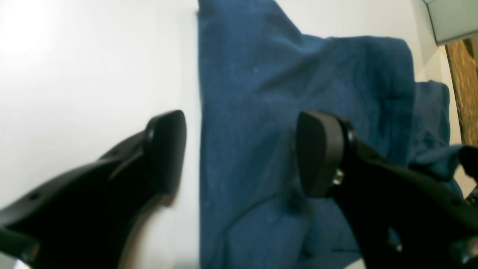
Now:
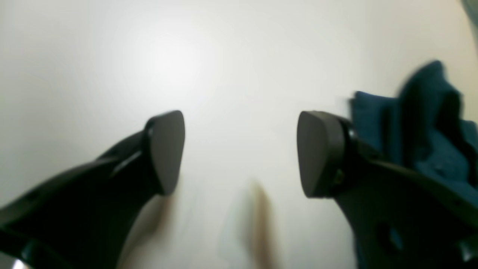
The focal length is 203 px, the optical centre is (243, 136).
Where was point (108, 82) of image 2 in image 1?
out of view
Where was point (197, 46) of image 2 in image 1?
out of view
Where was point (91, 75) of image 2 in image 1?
out of view
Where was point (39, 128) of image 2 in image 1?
out of view
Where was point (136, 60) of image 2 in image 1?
out of view
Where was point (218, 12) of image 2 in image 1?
out of view
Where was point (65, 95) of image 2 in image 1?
out of view
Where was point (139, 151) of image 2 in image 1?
on the gripper
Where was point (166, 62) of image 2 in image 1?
out of view
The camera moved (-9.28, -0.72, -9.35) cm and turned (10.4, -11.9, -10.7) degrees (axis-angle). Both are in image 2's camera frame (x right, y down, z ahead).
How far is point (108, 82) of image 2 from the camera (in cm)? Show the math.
In image 1: out of view, so can't triangulate
Depth ~ 14.5 cm
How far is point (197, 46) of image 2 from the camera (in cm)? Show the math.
In image 1: out of view, so can't triangulate
Depth ~ 17.3 cm
